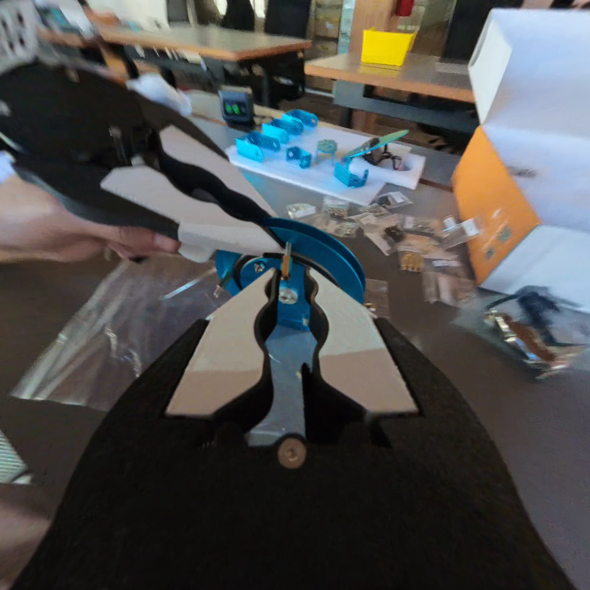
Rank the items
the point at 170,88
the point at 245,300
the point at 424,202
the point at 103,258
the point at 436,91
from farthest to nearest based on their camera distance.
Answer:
the point at 436,91
the point at 170,88
the point at 424,202
the point at 103,258
the point at 245,300

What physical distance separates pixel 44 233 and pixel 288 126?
0.54 m

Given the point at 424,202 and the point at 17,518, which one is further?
the point at 424,202

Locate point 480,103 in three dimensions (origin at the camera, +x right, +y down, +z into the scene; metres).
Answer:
(0.319, -0.330, 0.426)

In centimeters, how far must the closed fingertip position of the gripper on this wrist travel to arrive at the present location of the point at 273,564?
12.7

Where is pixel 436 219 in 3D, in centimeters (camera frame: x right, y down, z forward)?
(21.2, -11.3, 37.1)

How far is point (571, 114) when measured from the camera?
419 mm

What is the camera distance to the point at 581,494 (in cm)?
17.3

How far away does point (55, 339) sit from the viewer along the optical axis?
22.6 centimetres

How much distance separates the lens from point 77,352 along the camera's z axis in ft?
0.72

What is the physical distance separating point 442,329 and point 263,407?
239mm

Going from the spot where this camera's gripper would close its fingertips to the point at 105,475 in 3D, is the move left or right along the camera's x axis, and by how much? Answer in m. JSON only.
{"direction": "left", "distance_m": 0.039}

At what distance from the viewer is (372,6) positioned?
5.943 ft

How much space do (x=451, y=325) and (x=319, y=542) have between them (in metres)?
0.27

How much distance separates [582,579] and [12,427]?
1.267 ft

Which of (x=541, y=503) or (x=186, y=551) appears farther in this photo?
(x=541, y=503)

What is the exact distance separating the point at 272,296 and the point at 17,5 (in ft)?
0.54

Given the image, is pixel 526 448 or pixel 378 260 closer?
pixel 526 448

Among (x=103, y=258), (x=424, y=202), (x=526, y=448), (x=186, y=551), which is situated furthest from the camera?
(x=424, y=202)

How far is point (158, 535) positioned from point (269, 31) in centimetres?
313.4

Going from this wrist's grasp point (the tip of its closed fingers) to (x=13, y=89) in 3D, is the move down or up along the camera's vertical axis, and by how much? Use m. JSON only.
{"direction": "up", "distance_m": 0.084}

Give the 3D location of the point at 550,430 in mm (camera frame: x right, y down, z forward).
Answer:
(204, 108, 198)

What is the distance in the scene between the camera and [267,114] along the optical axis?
0.65m

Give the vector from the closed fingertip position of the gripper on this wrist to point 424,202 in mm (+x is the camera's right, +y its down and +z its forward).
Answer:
(213, -136, 253)

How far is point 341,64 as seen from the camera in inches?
43.76

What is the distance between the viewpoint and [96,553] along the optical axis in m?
0.04

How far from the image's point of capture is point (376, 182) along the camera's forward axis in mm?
433
